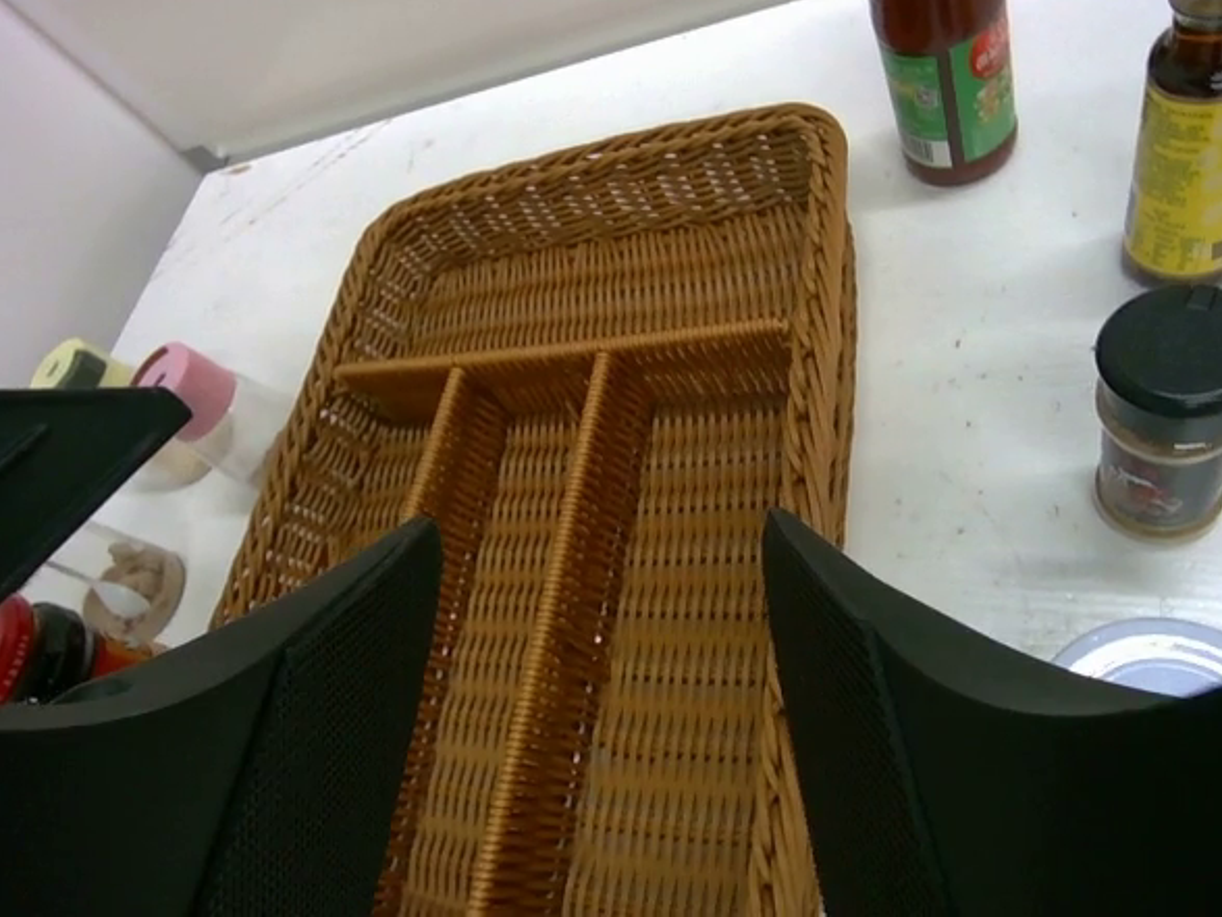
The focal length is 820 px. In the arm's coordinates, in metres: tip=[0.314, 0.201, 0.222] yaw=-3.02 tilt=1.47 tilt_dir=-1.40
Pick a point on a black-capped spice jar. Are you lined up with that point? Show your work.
Black-capped spice jar: at (1181, 408)
Going straight down, the gripper lands at: (857, 746)
Offset right in the image ~ 0.116 m
Offset up in the image ~ 0.052 m
Image right, in the arm's axes = (cos(yaw), sin(yaw)) = (cos(-3.02), sin(-3.02)) = (-0.993, -0.121)
Image up, in the arm's axes = (-sin(yaw), cos(yaw)) = (0.121, -0.993)
Move = offset right * image right + offset up * image up = 0.116 * (-0.993, -0.121) + 0.052 * (0.121, -0.993) = (-0.109, -0.066) m
New position = tip + move = (0.314, 0.201) + (-0.109, -0.066) = (0.205, 0.135) m
Length of the move = sqrt((-0.109)**2 + (-0.066)**2) = 0.127 m
Lined up (within 0.02 m)? 0.127 >= 0.02, so no
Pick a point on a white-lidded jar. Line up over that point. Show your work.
White-lidded jar: at (1175, 658)
Going straight down, the gripper lands at: (857, 746)
Offset right in the image ~ 0.096 m
Offset up in the image ~ -0.008 m, after correcting for the viewing angle (in raw pixels, the point is above the landing spot)
Image right, in the arm's axes = (cos(yaw), sin(yaw)) = (cos(-3.02), sin(-3.02)) = (-0.993, -0.121)
Image up, in the arm's axes = (-sin(yaw), cos(yaw)) = (0.121, -0.993)
Move = offset right * image right + offset up * image up = 0.096 * (-0.993, -0.121) + (-0.008) * (0.121, -0.993) = (-0.096, -0.004) m
New position = tip + move = (0.314, 0.201) + (-0.096, -0.004) = (0.218, 0.197) m
Length of the move = sqrt((-0.096)**2 + (-0.004)**2) = 0.096 m
Lined up before moving (within 0.02 m)? 0.096 >= 0.02, so no
